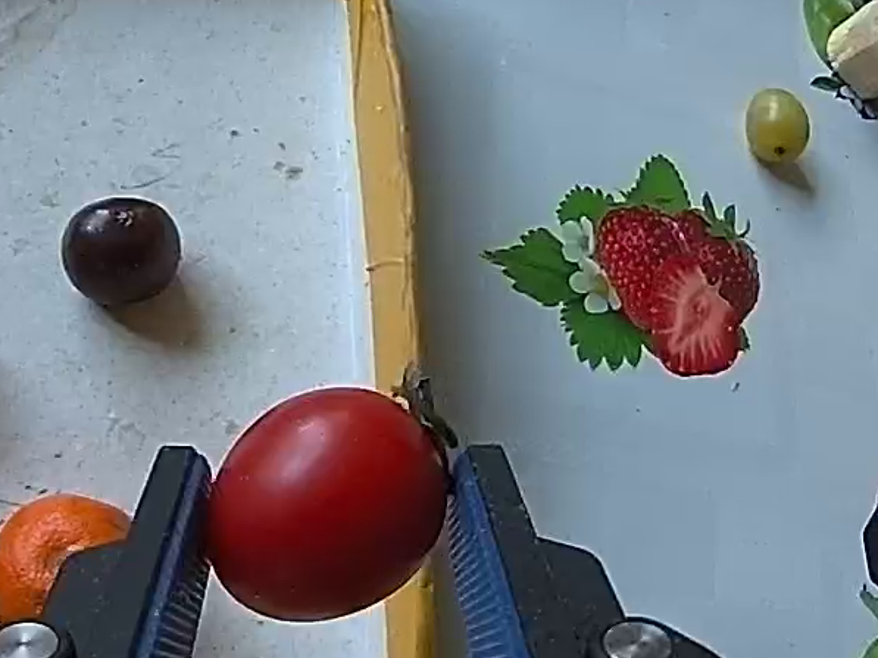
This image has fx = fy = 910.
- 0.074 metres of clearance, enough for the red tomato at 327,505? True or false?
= true
